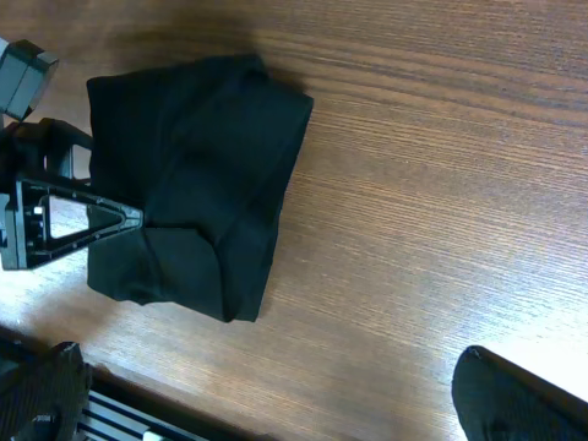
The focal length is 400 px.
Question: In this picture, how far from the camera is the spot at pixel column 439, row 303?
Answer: Looks like 31cm.

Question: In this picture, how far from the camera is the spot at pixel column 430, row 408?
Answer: Looks like 32cm.

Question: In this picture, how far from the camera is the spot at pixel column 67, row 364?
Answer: Looks like 9cm.

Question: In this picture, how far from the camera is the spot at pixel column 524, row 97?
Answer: Looks like 27cm.

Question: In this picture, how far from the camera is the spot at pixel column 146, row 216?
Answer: Looks like 29cm.

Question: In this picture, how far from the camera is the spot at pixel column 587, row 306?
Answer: Looks like 28cm.

